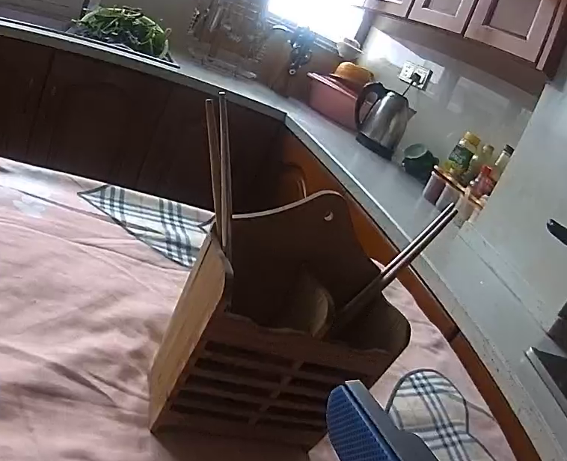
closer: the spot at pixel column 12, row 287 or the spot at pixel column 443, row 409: spot at pixel column 12, row 287
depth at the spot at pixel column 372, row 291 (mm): 350
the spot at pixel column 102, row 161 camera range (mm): 1312
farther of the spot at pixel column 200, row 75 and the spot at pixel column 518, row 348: spot at pixel column 200, row 75
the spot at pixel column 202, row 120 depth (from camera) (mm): 1352
